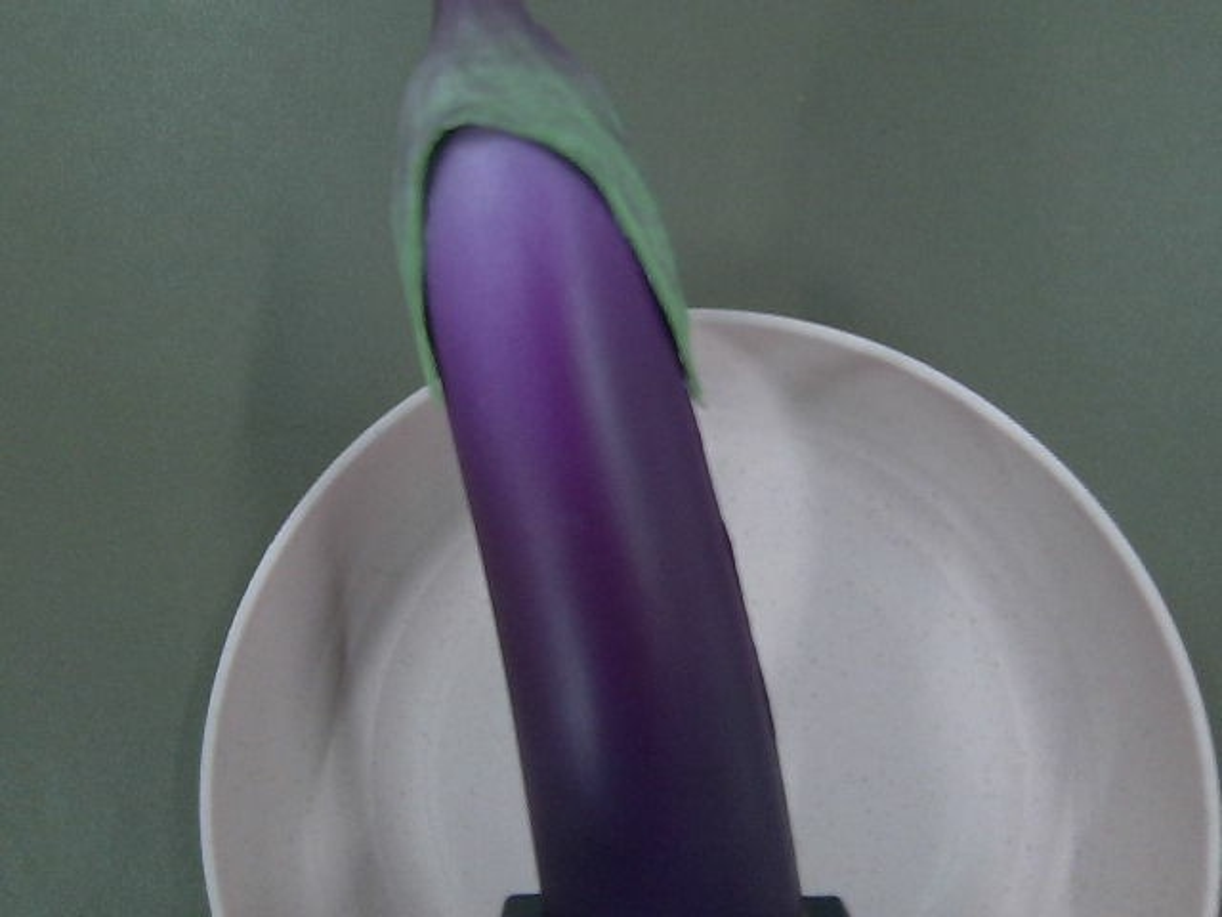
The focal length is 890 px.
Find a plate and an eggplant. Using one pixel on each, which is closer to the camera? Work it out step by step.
Plate: at (993, 652), depth ≈ 19.1 cm
Eggplant: at (594, 575), depth ≈ 11.5 cm
Compare the depths: 11.5 < 19.1
Answer: eggplant
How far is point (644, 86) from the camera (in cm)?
20.9
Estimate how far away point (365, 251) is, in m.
0.215
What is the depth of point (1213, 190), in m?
0.195
